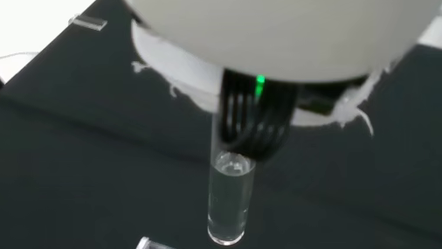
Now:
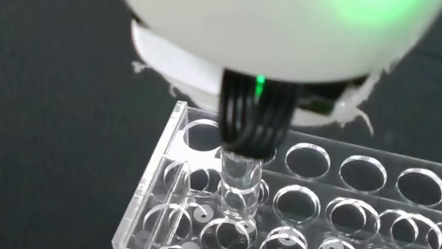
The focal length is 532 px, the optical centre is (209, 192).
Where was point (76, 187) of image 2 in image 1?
out of view
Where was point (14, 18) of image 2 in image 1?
[34, 154]
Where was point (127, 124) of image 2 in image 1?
[109, 239]
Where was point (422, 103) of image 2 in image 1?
[316, 234]
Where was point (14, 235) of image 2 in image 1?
out of view
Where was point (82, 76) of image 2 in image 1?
[80, 201]
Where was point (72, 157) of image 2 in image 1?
out of view
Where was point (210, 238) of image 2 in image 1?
out of view
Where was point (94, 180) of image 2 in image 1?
out of view
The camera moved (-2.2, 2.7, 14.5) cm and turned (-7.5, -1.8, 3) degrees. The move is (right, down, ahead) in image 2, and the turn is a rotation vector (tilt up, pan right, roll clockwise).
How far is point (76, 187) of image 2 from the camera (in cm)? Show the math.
Match in image 1: out of view, so can't triangulate
Estimated depth ≈ 30.4 cm
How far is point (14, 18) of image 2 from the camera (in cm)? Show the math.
Match in image 1: (34, 154)
Lens distortion: small
Without the rotation = (34, 154) rotated by (7.5, 1.8, -3) degrees = (46, 93)
Disparity in y = 93 - 18 = 75 px
Pixels from centre = 93 - 192 = -99 px
Depth = (focal length × move down - pixels from centre × move ahead) / disparity = (532 × 2.7 - (-99) × 14.5) / 75 = (1436.4 - (-1435.5)) / 75 = 2871.9 / 75 = 38.3 cm
